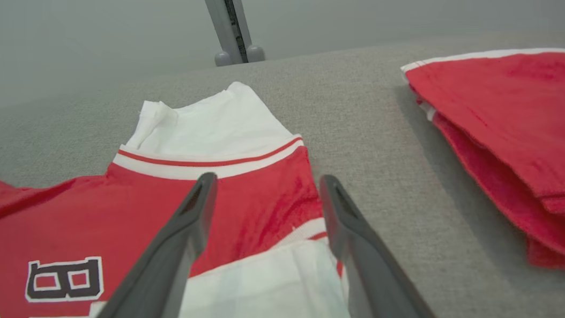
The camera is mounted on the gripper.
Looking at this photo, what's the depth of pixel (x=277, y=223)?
roughly 0.156 metres
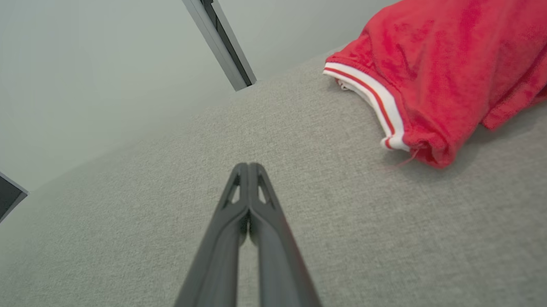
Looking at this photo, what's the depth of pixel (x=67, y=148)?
roughly 0.799 metres
